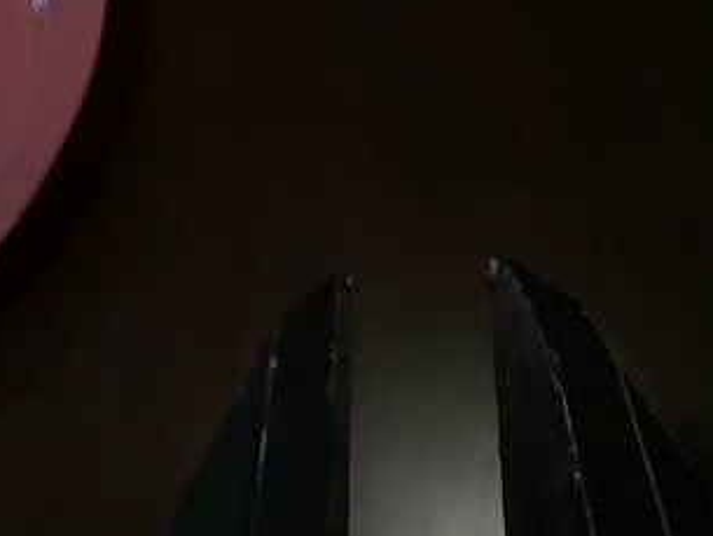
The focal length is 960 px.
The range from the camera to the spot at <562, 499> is 8.0 centimeters.
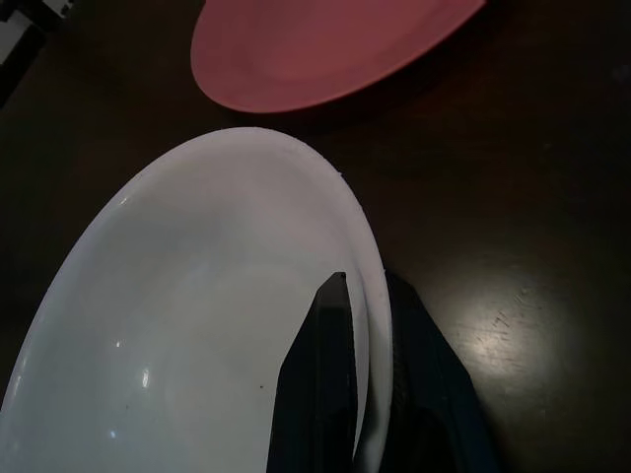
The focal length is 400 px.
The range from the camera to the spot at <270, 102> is 18.2 centimeters.
